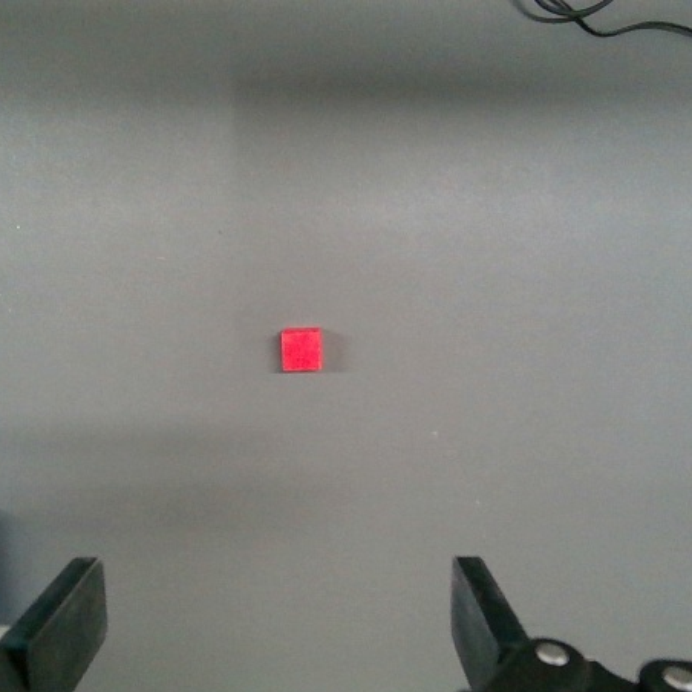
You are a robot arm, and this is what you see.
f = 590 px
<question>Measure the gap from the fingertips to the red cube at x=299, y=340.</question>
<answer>412 mm</answer>
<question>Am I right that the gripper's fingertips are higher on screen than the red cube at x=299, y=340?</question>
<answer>no</answer>
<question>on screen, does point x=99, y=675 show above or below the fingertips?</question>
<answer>below</answer>
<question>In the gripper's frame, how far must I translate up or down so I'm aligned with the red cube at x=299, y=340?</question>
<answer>40 mm up</answer>
